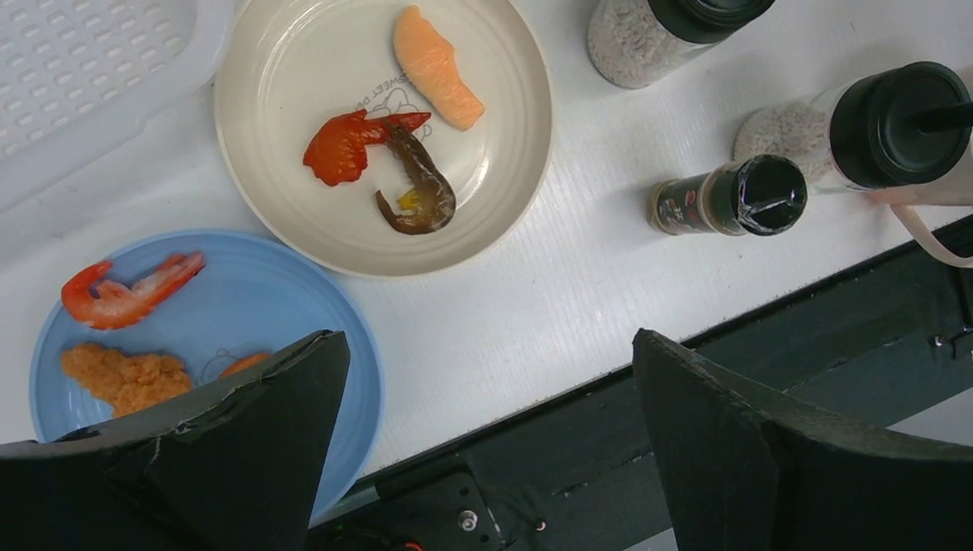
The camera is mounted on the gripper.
Looking at the blue plate seen at 262,297 and the spice bottle seen at 741,200, the one lying closer to the gripper's fingertips is the spice bottle.
Sliding the cream plate seen at 312,69 over to the blue plate seen at 262,297 would move it in the image in this vertical direction: down.
Carrying the spice bottle seen at 741,200 to the cream plate seen at 312,69 means a horizontal move to the left in the frame.
